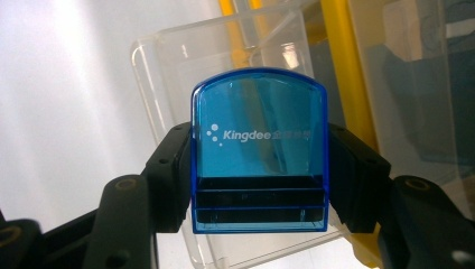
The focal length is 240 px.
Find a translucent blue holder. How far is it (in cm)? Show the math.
Pixel: (259, 138)
Endpoints: (259, 68), (259, 232)
Span in the image = 232 - 68 = 164 px
Actual span ~ 5.7 cm
Depth = focal length * actual span / span in the image = 240 * 5.7 / 164 = 8.3 cm
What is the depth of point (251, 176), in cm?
8.7
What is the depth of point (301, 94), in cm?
8.6
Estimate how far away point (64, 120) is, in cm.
28.0
